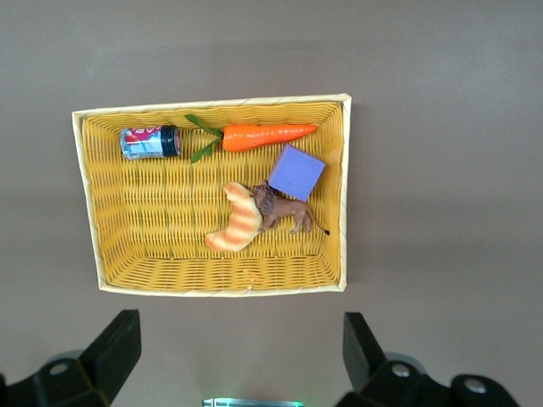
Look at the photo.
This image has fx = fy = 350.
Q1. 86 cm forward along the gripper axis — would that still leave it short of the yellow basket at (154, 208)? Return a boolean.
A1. False

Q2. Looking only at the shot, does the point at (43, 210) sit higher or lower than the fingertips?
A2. Higher

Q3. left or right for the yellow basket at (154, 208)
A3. left

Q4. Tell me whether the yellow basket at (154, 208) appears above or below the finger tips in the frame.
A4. Above

